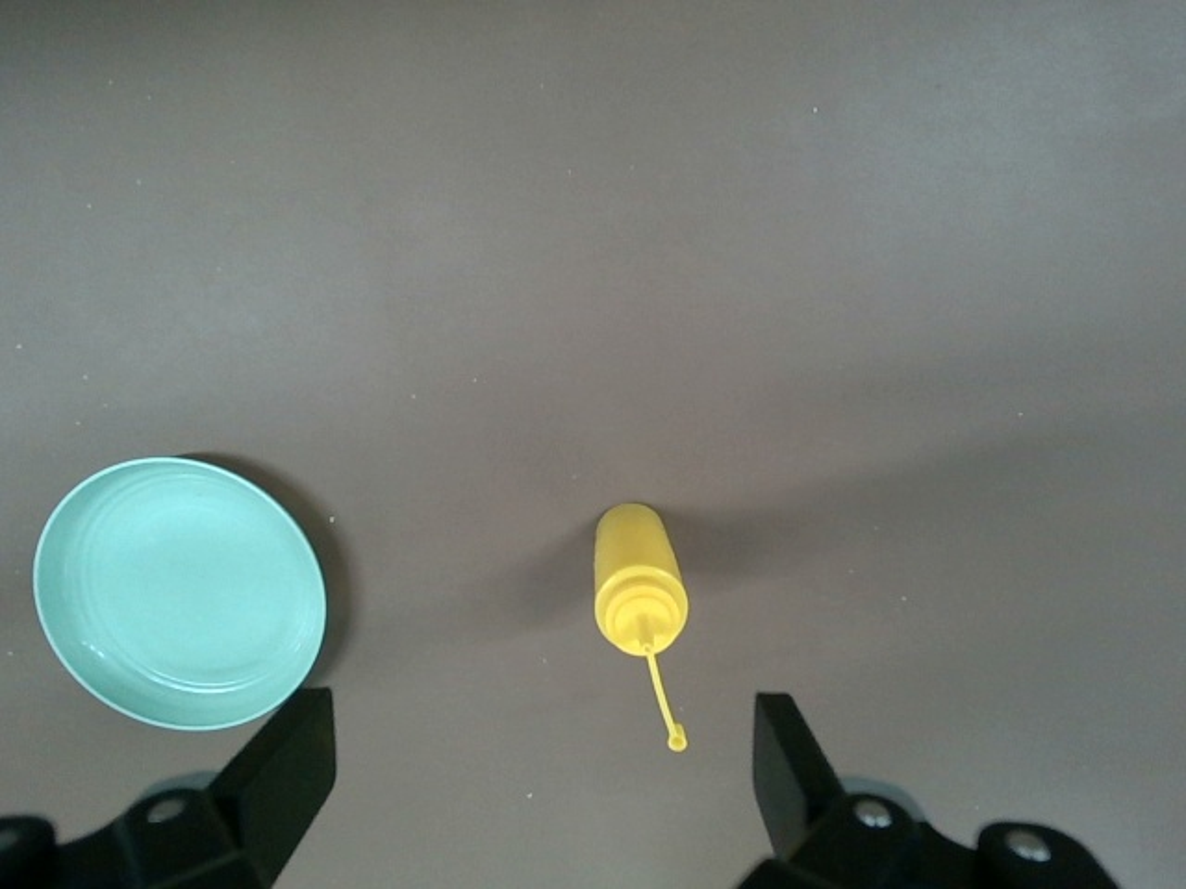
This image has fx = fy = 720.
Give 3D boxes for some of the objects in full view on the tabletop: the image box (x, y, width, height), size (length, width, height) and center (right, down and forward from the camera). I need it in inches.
yellow squeeze bottle: [595, 504, 93, 248], [3.1, 1.8, 6.5], [0.9, 3.5, 16.7] in

